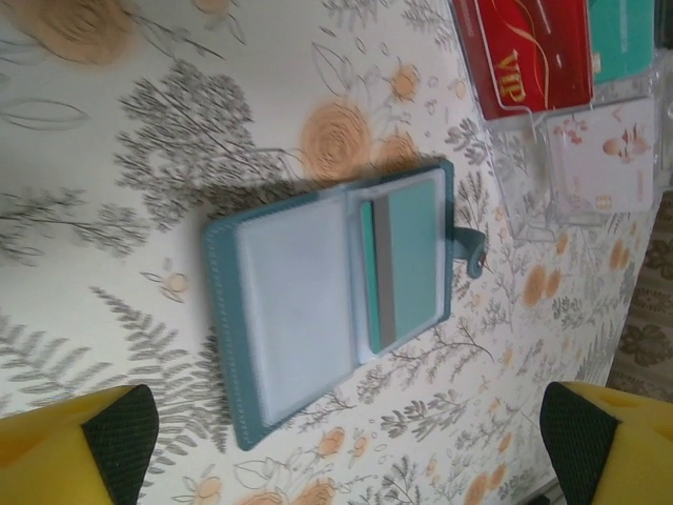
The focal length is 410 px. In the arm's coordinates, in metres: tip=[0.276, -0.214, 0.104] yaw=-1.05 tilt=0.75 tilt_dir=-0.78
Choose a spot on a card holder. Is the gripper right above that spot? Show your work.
Card holder: pixel (334, 300)
Spot straight below the gripper: (191, 297)
Offset right in the picture ≈ 0.064 m
Offset up in the picture ≈ -0.017 m
Picture right, in the arm's axes = (cos(yaw), sin(yaw)) = (cos(-1.05), sin(-1.05)) = (0.498, -0.867)
Picture up, in the arm's axes = (-sin(yaw), cos(yaw)) = (0.867, 0.498)
Move = offset right * picture right + offset up * picture up = 0.064 * (0.498, -0.867) + (-0.017) * (0.867, 0.498) = (0.017, -0.064) m
Target = tip + move = (0.276, -0.214) + (0.017, -0.064) = (0.293, -0.278) m
Distance to move = sqrt(0.017^2 + (-0.064)^2) = 0.066 m
Lined up (within 0.02 m)? 0.066 >= 0.02, so no
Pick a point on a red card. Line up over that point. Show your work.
Red card: pixel (531, 54)
Spot straight below the gripper: (191, 297)
Offset right in the picture ≈ 0.182 m
Offset up in the picture ≈ 0.100 m
Picture right, in the arm's axes = (cos(yaw), sin(yaw)) = (cos(-1.05), sin(-1.05)) = (0.498, -0.867)
Picture up, in the arm's axes = (-sin(yaw), cos(yaw)) = (0.867, 0.498)
Move = offset right * picture right + offset up * picture up = 0.182 * (0.498, -0.867) + 0.100 * (0.867, 0.498) = (0.177, -0.108) m
Target = tip + move = (0.276, -0.214) + (0.177, -0.108) = (0.453, -0.322) m
Distance to move = sqrt(0.177^2 + (-0.108)^2) = 0.207 m
Already lined up (within 0.02 m)? 0.207 >= 0.02, so no
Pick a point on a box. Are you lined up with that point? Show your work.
Box: pixel (594, 158)
Spot straight below the gripper: (191, 297)
Offset right in the picture ≈ 0.251 m
Offset up in the picture ≈ 0.043 m
Picture right, in the arm's axes = (cos(yaw), sin(yaw)) = (cos(-1.05), sin(-1.05)) = (0.498, -0.867)
Picture up, in the arm's axes = (-sin(yaw), cos(yaw)) = (0.867, 0.498)
Move = offset right * picture right + offset up * picture up = 0.251 * (0.498, -0.867) + 0.043 * (0.867, 0.498) = (0.162, -0.196) m
Target = tip + move = (0.276, -0.214) + (0.162, -0.196) = (0.438, -0.410) m
Distance to move = sqrt(0.162^2 + (-0.196)^2) = 0.254 m
Lined up (within 0.02 m)? 0.254 >= 0.02, so no
